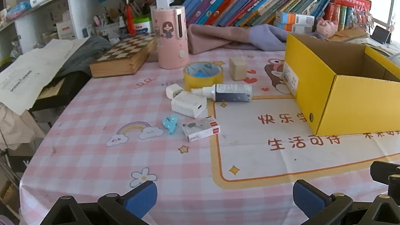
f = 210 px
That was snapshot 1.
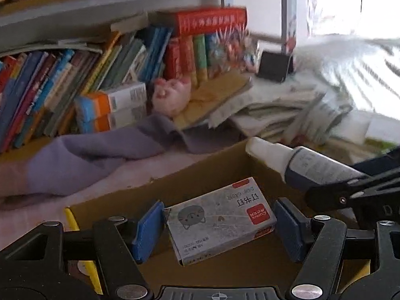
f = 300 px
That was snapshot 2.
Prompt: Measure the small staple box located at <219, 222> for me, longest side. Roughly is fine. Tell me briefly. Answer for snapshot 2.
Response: About 5cm.

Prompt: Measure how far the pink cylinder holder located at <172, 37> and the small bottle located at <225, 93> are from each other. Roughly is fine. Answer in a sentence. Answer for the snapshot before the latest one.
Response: My estimate is 23cm.

